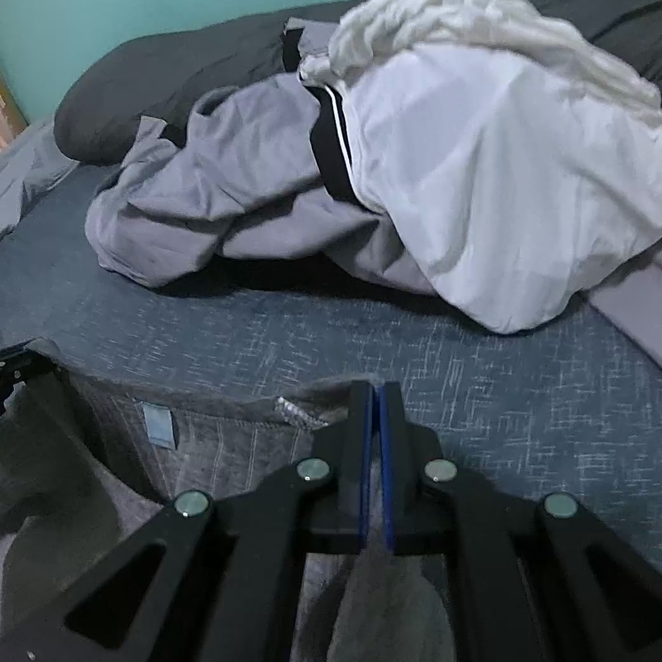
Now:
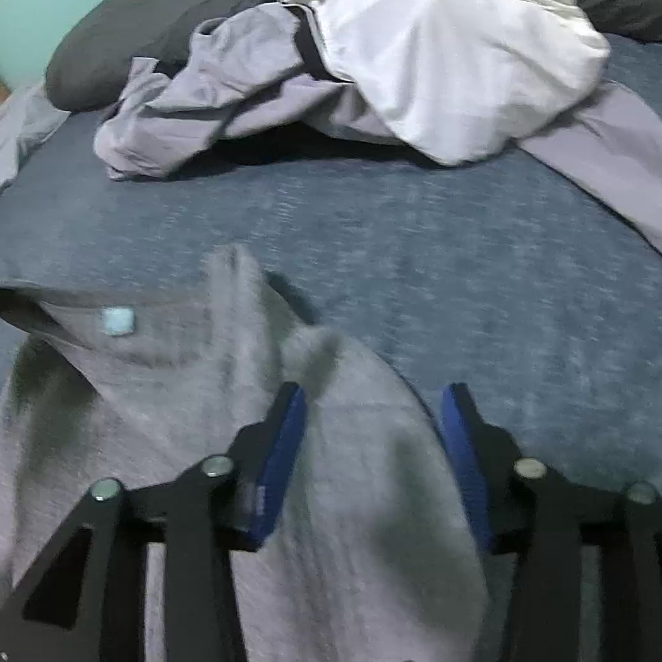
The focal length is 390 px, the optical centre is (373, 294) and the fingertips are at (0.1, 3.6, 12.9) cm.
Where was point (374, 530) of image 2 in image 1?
out of view
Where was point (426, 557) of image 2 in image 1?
out of view
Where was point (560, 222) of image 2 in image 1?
[630, 415]
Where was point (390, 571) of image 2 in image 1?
out of view
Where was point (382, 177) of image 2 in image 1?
[417, 343]
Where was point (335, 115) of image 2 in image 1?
[362, 255]
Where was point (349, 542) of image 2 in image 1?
out of view
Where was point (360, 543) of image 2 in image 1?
out of view
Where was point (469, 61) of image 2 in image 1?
[544, 196]
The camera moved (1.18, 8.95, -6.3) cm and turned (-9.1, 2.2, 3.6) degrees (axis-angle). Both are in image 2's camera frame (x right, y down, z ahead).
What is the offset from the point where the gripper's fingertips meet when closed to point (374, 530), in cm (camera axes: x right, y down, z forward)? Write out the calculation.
Same point in image 1: out of view, so can't triangulate
Depth by eye: about 15.8 cm
Right of the camera: about 0.1 cm
Down from the camera: about 11.1 cm
From the fingertips = (right, down, depth) - fingertips = (0.1, 11.1, 15.8) - (0.1, 3.6, 12.9) = (0.0, 7.5, 2.9) cm
Between the fingers? no
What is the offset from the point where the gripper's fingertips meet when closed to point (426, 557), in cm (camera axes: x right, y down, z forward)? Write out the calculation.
Same point in image 1: out of view, so can't triangulate
Depth by eye: about 15.0 cm
Right of the camera: about 2.5 cm
Down from the camera: about 12.2 cm
From the fingertips = (right, down, depth) - fingertips = (2.5, 12.2, 15.0) - (0.1, 3.6, 12.9) = (2.4, 8.6, 2.1) cm
Between the fingers? no
